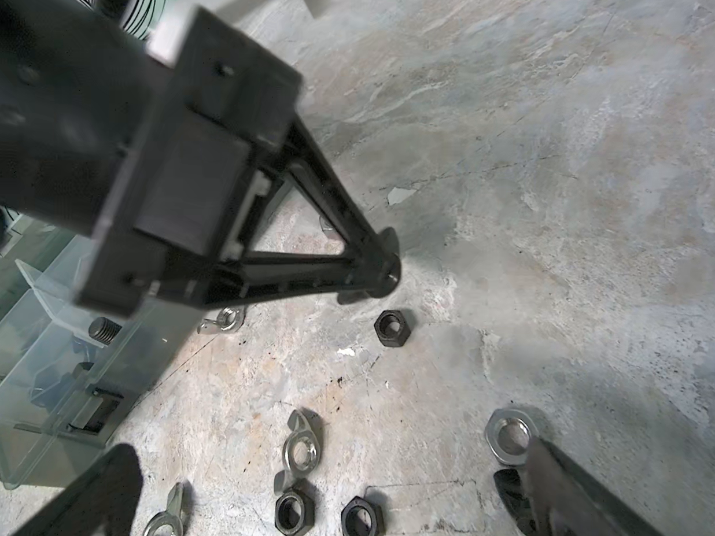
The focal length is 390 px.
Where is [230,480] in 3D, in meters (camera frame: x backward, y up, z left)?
(-0.228, -0.114, 0.074)

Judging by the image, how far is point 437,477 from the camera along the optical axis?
0.632ft

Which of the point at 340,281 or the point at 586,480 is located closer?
the point at 586,480

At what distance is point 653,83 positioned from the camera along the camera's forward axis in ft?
0.827

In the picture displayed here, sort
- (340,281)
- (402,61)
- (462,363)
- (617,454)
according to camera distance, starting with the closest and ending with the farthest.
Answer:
(340,281)
(617,454)
(462,363)
(402,61)

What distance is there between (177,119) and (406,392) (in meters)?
0.178

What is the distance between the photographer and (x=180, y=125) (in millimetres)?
75

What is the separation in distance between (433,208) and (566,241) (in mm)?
80

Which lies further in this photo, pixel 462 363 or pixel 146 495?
pixel 146 495

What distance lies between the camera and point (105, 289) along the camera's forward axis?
7.6 centimetres

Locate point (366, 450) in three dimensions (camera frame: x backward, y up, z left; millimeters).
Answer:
(-210, -88, -4)

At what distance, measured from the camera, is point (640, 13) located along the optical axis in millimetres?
284

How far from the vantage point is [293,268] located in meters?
0.137

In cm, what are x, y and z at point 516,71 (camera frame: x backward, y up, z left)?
(-30.0, 14.1, -12.1)

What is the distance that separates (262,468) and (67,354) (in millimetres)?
180

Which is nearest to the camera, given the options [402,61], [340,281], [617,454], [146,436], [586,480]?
[586,480]

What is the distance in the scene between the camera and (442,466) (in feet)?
0.637

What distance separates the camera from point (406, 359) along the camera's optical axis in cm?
22.4

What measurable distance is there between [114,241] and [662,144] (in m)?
0.277

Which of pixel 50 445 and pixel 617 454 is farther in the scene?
pixel 50 445

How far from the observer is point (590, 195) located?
231 millimetres

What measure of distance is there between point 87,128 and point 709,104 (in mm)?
306

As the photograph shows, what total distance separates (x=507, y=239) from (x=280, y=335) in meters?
0.153
